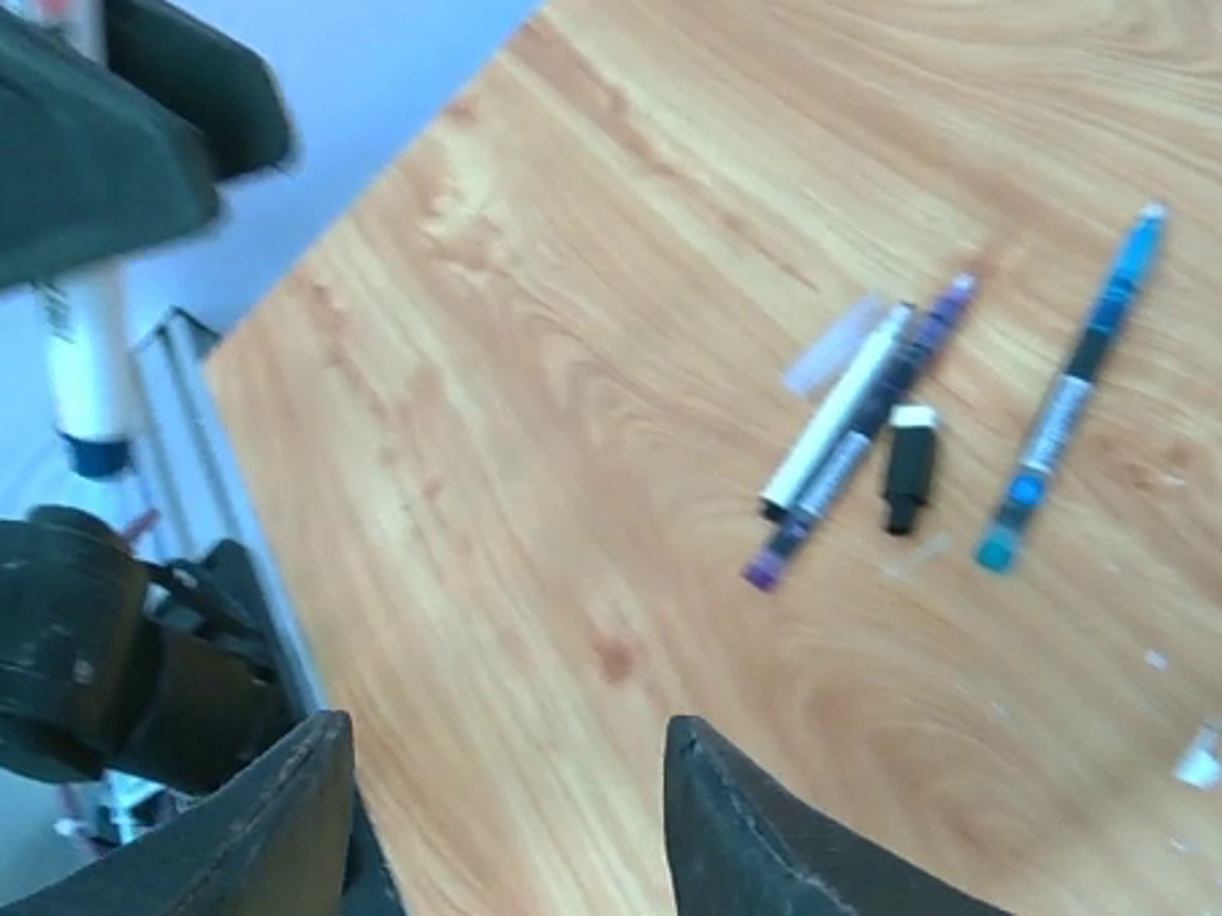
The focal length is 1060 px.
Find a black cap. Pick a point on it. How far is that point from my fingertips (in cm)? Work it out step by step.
Where the fingertips would meet: at (469, 739), depth ~ 14.9 cm
Black cap: at (906, 464), depth ~ 31.8 cm
Forward = object depth - fingertip depth = 31.8 - 14.9 = 16.9 cm
Right of the fingertips ~ 12.5 cm
Down from the fingertips ~ -6.0 cm
Straight-line distance = sqrt(forward**2 + right**2 + down**2) = sqrt(16.9**2 + 12.5**2 + (-6.0)**2) = 21.9 cm
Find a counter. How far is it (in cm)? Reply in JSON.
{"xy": [741, 174], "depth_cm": 41.8}
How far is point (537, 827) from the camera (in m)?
0.358
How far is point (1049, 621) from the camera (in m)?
0.288
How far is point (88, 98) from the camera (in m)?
0.108
